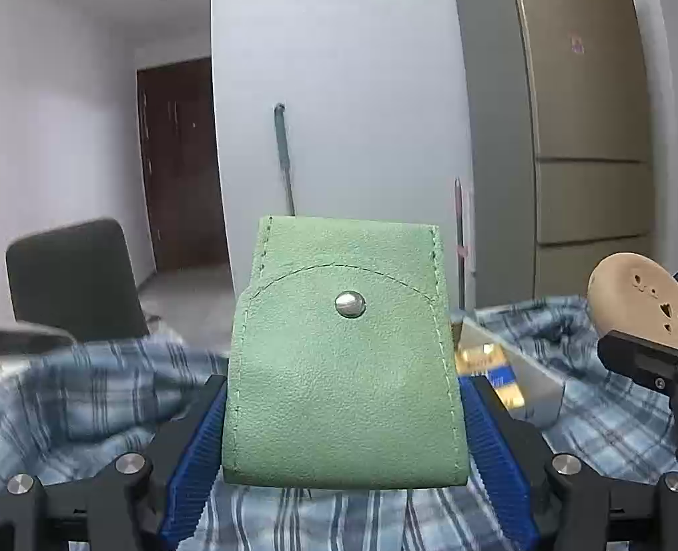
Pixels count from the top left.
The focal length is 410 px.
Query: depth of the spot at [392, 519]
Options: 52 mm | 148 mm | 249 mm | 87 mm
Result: 249 mm
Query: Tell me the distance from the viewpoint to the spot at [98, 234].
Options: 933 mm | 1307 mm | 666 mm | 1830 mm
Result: 933 mm
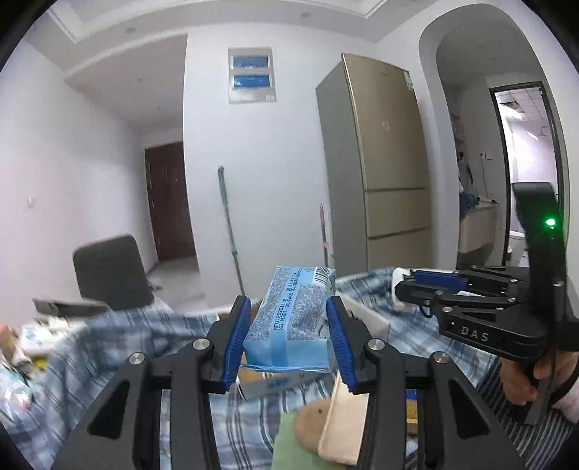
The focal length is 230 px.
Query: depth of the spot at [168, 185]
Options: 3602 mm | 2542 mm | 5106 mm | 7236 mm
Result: 3602 mm
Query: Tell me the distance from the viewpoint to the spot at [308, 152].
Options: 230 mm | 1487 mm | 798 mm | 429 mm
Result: 1487 mm
